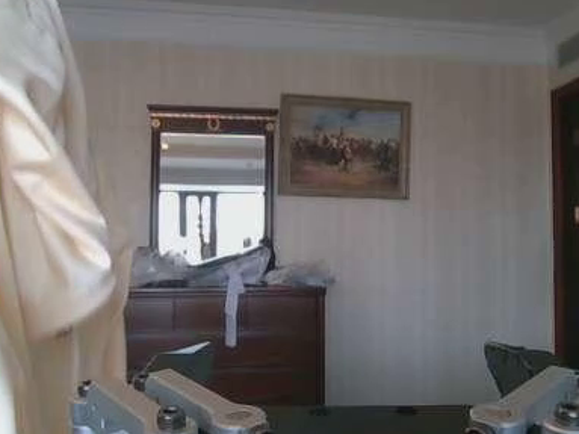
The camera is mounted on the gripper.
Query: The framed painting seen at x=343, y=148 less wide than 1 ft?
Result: no
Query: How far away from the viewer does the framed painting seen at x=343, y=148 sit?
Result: The framed painting seen at x=343, y=148 sits about 12.0 ft away.
